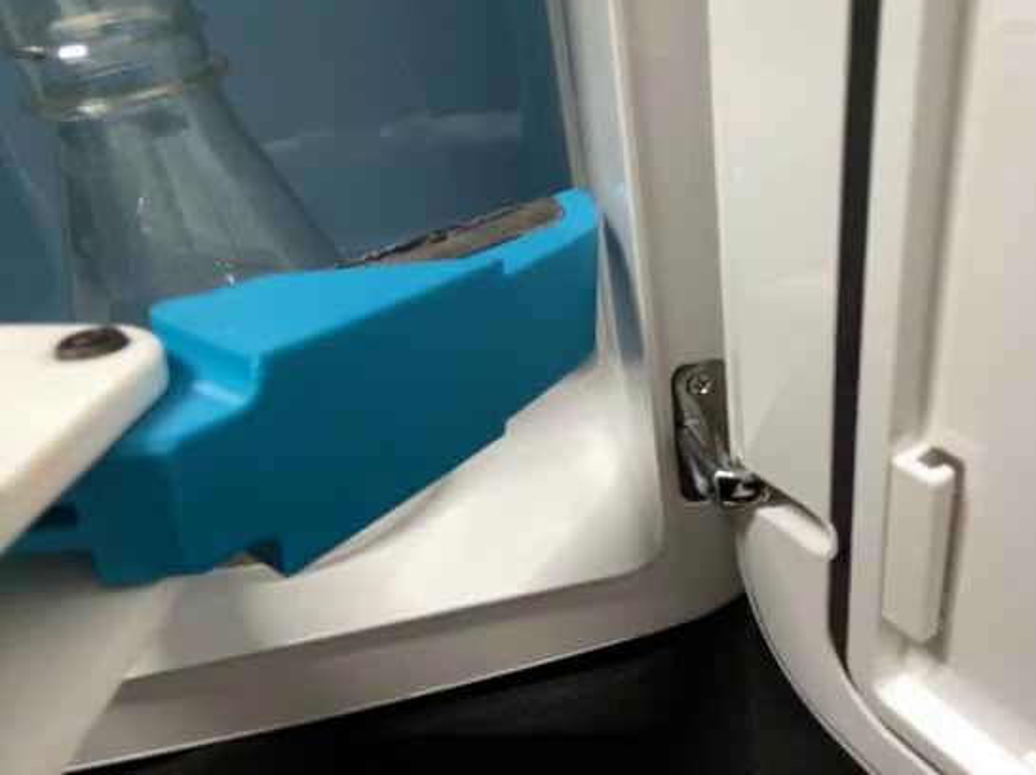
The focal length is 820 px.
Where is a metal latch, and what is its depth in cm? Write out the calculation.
Pixel: (713, 454)
Edges: (677, 371), (737, 508)
Apparent size = √((737 − 677)² + (508 − 371)²) = 150 px
Real size ≈ 2.9 cm
Depth = focal length × real size ÷ apparent size = 820 × 2.9 ÷ 150 = 15.9 cm
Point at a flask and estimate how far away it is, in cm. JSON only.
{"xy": [154, 130], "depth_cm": 17.3}
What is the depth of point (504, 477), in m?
0.22
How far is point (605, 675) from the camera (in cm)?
19.2
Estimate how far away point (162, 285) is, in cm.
18.4
